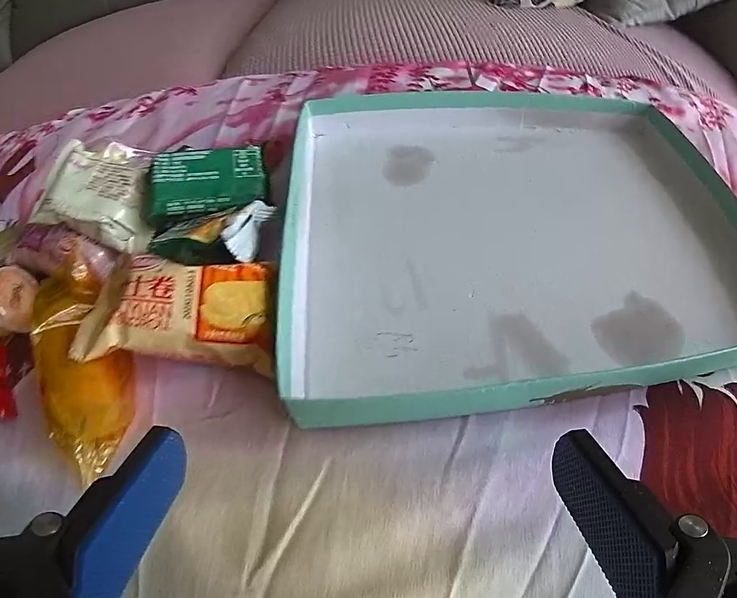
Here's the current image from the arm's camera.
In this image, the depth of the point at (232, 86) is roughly 39 centimetres.
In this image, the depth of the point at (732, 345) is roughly 19 centimetres.
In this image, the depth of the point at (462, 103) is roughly 31 centimetres.
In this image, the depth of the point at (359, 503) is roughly 16 centimetres.
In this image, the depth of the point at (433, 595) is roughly 14 centimetres.
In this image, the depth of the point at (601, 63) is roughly 41 centimetres.
